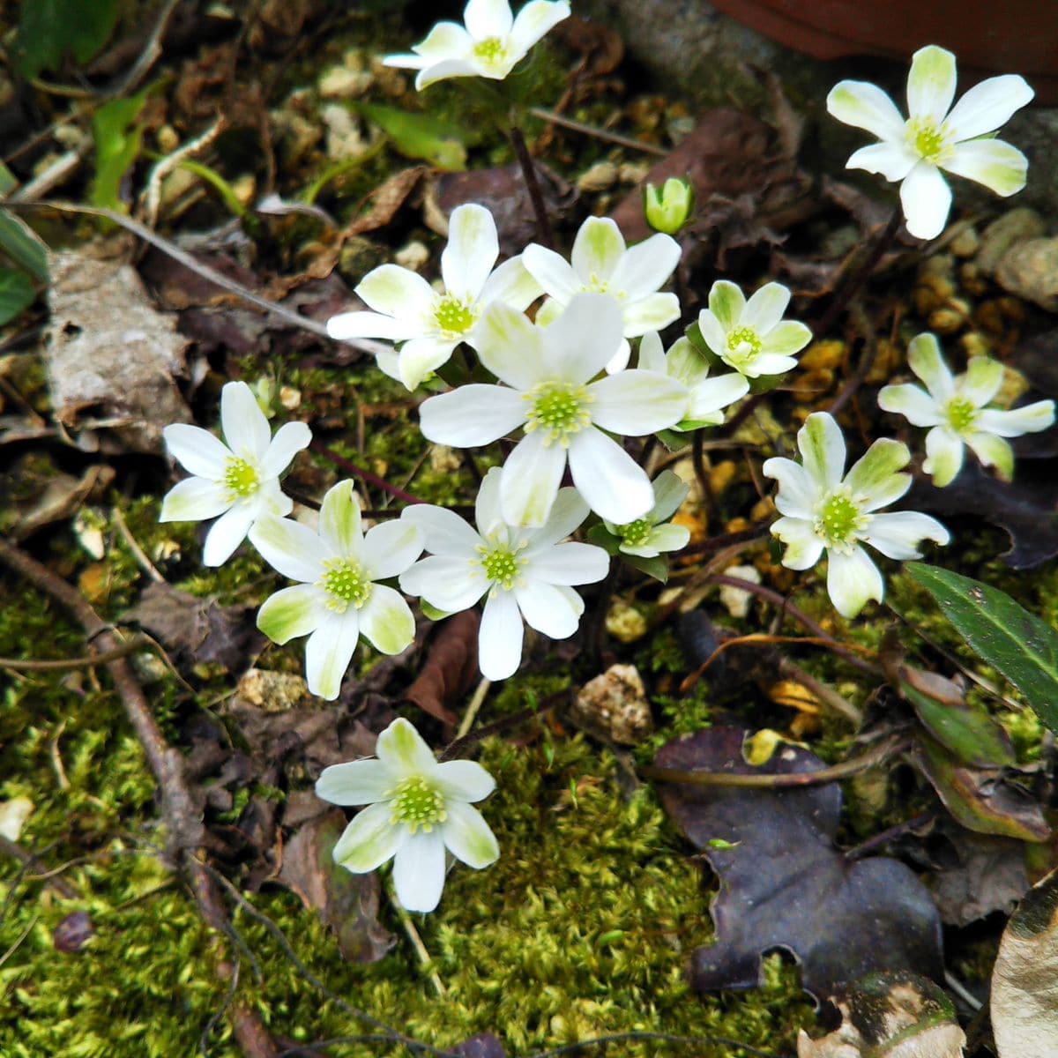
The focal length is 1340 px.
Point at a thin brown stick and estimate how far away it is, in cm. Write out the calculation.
Pixel: (779, 778)
Opposite edges: (644, 778), (909, 744)
Size in the image = √((909 − 644)² + (778 − 744)²) = 267 px
Real size ≈ 3.2 cm
Distance = focal length × real size ÷ size in the image = 1340 × 3.2 ÷ 267 = 16.1 cm
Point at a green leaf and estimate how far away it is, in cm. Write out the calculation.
Pixel: (115, 148)
Opposite edges: (104, 208), (123, 100)
Size in the image = √((123 − 104)² + (208 − 100)²) = 110 px
Real size ≈ 1.7 cm
Distance = focal length × real size ÷ size in the image = 1340 × 1.7 ÷ 110 = 20.7 cm
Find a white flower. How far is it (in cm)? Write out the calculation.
Pixel: (559, 411)
Opposite edges: (478, 353), (650, 482)
Size in the image = √((650 − 478)² + (482 − 353)²) = 215 px
Real size ≈ 2.1 cm
Distance = focal length × real size ÷ size in the image = 1340 × 2.1 ÷ 215 = 13.1 cm
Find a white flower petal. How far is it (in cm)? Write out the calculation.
Pixel: (472, 414)
Opposite edges: (419, 423), (525, 406)
Size in the image = √((525 − 419)² + (423 − 406)²) = 107 px
Real size ≈ 1.1 cm
Distance = focal length × real size ÷ size in the image = 1340 × 1.1 ÷ 107 = 13.8 cm
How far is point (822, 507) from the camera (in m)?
0.15
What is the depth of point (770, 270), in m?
0.19
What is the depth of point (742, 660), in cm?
17.1
